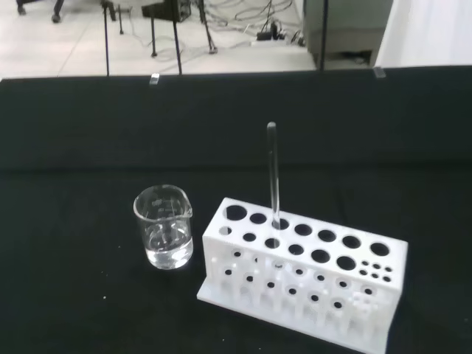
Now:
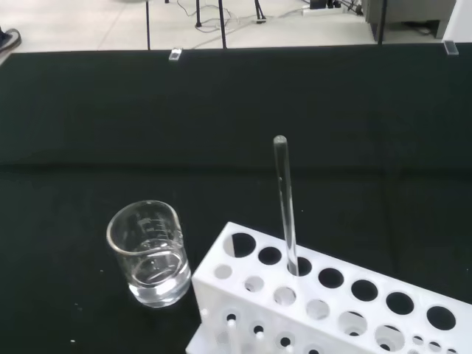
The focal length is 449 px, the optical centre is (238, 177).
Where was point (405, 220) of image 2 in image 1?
[352, 198]
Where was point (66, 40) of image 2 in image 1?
[24, 69]
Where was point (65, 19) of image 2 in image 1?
[21, 49]
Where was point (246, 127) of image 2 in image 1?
[223, 135]
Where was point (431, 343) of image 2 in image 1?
[373, 264]
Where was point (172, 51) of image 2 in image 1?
[152, 76]
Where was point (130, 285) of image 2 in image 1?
[149, 251]
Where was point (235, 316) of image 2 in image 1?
[231, 271]
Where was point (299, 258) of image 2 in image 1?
[280, 219]
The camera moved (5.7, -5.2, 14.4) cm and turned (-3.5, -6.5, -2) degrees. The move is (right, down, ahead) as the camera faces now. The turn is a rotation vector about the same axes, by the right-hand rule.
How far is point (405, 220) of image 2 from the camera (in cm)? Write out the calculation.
Match in image 1: (352, 198)
Lens distortion: small
Corrected for the turn = (352, 198) rotated by (3.5, 6.5, 2) degrees = (408, 176)
Disparity in y = 176 - 220 = -44 px
Pixels from centre = 176 - 177 = -1 px
Depth = (focal length * move down - pixels from centre * move ahead) / disparity = (449 * (-5.2) - (-1) * 14.4) / (-44) = (-2334.8 - (-14.4)) / (-44) = -2320.4 / (-44) = 52.7 cm
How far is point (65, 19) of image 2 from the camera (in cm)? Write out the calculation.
Match in image 1: (21, 49)
Lens distortion: small
Corrected for the turn = (21, 49) rotated by (3.5, 6.5, 2) degrees = (82, 19)
Disparity in x = 82 - 65 = 17 px
Pixels from centre = 82 - 238 = -156 px
Depth = (focal length * move right - pixels from centre * move ahead) / disparity = (449 * 5.7 - (-156) * 14.4) / 17 = (2559.3 - (-2246.4)) / 17 = 4805.7 / 17 = 282.7 cm
